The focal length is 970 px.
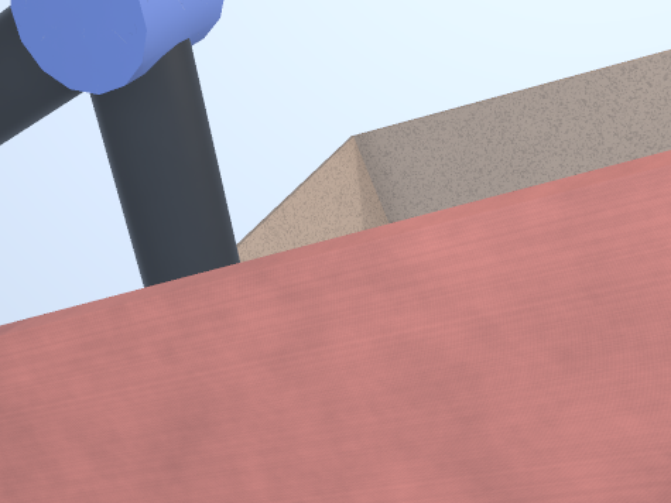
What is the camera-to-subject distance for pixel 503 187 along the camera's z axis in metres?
1.247

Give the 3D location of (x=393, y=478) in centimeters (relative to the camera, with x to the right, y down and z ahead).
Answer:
(3.7, 14.4, 61.1)

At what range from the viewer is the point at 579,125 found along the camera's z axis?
1165mm

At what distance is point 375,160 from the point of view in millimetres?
1308

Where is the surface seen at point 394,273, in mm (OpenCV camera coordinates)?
(33, 12, 544)

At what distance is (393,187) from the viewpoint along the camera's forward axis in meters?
1.316

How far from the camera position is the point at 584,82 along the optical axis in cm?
113.8

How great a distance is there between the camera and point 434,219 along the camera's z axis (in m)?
0.530

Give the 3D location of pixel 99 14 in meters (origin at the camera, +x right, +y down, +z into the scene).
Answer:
(-0.149, -0.149, 0.616)

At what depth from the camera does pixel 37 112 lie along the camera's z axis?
71.8cm

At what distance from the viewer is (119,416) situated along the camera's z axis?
66.0 cm

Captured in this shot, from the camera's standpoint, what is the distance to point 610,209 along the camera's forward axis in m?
0.488
